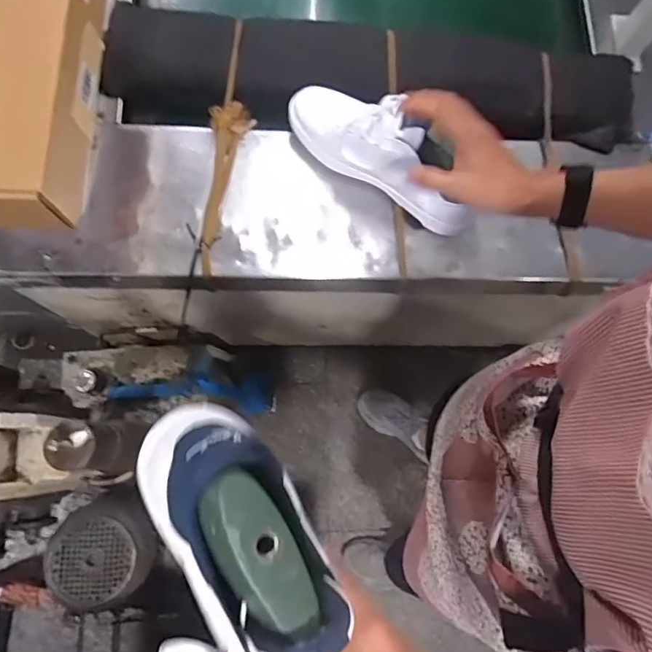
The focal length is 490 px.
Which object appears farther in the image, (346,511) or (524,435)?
(346,511)

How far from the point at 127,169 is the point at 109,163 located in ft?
0.08

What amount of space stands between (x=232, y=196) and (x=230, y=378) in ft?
2.21

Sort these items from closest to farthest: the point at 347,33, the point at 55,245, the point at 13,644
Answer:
the point at 55,245
the point at 347,33
the point at 13,644

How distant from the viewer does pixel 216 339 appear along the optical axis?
1.29 metres

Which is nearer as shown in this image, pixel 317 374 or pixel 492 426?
pixel 492 426

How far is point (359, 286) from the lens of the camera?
708 mm

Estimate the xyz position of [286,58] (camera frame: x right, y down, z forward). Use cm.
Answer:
(-6.6, -44.7, 82.0)

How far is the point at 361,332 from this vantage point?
122.9 cm

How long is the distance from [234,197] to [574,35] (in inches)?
30.41

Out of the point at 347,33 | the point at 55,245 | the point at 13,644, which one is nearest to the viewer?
the point at 55,245

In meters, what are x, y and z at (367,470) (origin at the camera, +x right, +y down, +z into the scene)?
(0.113, 0.390, 1.345)

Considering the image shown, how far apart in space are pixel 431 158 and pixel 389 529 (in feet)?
3.31

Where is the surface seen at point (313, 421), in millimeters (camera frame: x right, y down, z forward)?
(-34, 263, 1363)

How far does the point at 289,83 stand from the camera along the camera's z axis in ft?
2.81

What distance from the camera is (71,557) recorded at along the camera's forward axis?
0.80 meters

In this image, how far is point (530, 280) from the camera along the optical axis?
0.72m

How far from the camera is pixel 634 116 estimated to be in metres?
0.79

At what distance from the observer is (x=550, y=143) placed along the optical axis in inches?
30.83

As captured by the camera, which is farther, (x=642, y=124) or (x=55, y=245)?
(x=642, y=124)

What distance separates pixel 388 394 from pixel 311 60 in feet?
2.77

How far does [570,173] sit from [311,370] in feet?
3.34

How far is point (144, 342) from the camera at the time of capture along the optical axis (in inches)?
50.69
